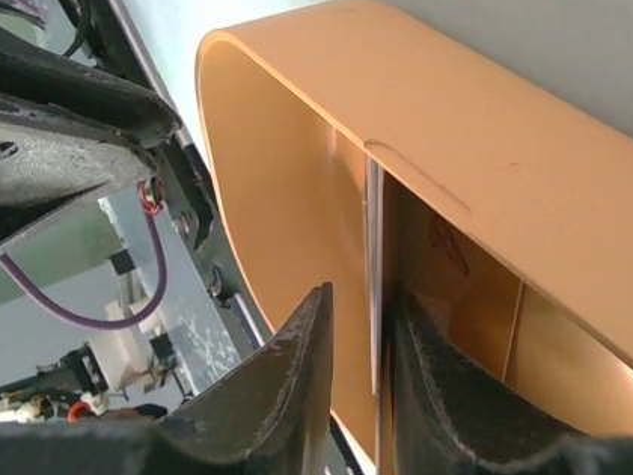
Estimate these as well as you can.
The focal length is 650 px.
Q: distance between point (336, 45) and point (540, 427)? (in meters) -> 0.089 meters
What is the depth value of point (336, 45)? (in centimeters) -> 13.4 centimeters
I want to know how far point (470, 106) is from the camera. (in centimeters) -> 11.2 centimeters
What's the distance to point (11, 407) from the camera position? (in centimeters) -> 106.4 centimeters
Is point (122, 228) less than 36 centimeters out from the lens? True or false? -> False
